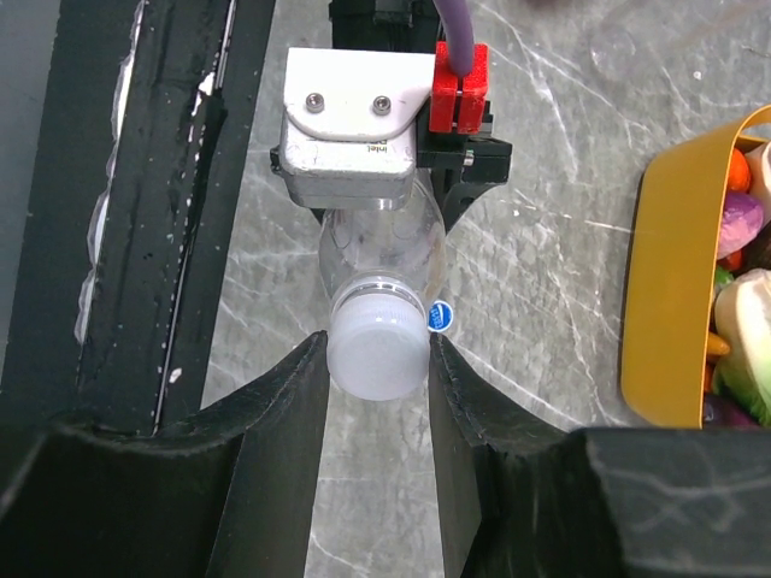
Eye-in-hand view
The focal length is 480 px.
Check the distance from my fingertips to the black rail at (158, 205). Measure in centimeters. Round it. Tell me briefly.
About 32 cm.
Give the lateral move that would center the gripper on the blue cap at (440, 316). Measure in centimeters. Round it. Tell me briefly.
Just about 5 cm right.
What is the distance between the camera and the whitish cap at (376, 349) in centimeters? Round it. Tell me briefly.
13 cm from the camera.
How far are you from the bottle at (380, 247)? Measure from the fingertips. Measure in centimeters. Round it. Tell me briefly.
approx 6 cm
